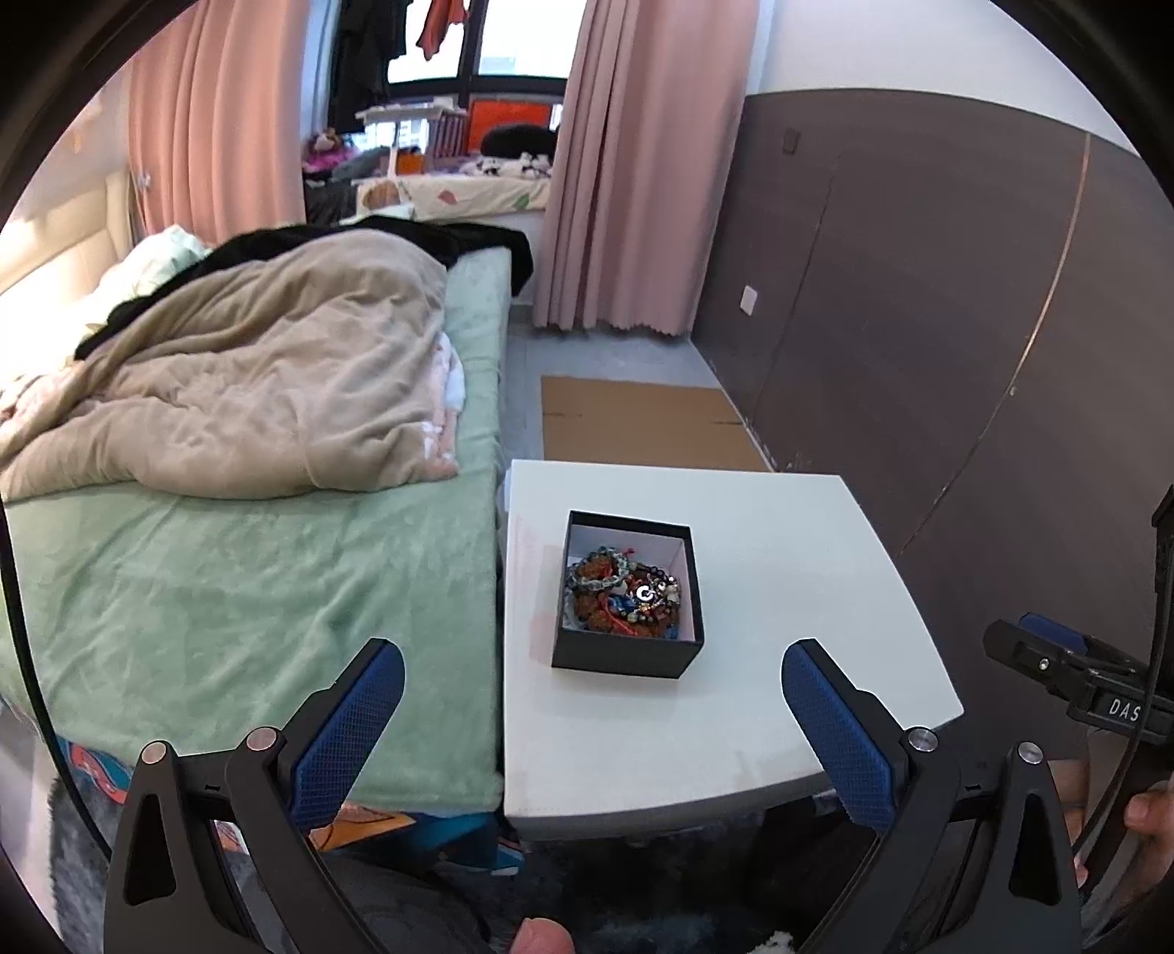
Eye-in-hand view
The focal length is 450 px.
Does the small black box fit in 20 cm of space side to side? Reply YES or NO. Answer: YES
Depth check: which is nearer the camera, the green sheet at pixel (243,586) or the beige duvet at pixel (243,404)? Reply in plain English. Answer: That would be the green sheet.
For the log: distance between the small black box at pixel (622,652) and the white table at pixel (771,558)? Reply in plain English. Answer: ~22.1 cm
